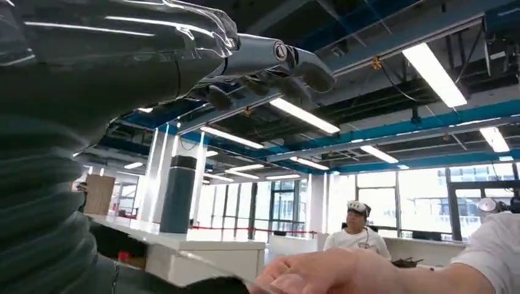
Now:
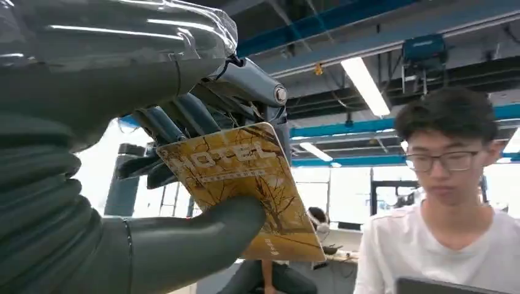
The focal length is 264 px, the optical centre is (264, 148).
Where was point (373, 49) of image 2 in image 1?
[440, 31]
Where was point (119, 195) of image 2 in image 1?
[173, 211]
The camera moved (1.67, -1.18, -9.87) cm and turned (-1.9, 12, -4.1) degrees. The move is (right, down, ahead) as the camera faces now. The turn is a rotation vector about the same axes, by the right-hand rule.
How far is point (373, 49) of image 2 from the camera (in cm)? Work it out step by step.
Match in image 1: (440, 31)
Lens distortion: small
Without the rotation = (440, 31) rotated by (1.9, -12, 4.1) degrees = (378, 44)
Shift in x = 378 - 373 = 5 px, too small to triangulate
Depth by eye: about 225.9 cm
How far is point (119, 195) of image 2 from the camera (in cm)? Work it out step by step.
Match in image 1: (173, 211)
Lens distortion: small
Without the rotation = (173, 211) rotated by (1.9, -12, 4.1) degrees = (102, 198)
Shift in x = 102 - 119 = -17 px
Pixels from centre = 102 - 264 = -162 px
Depth = (focal length * move right - pixels from centre * move ahead) / shift = (264 * 1.67 - (-162) * (-9.87)) / (-17) = (440.88 - 1598.94) / (-17) = -1158.06 / (-17) = 68.1 cm
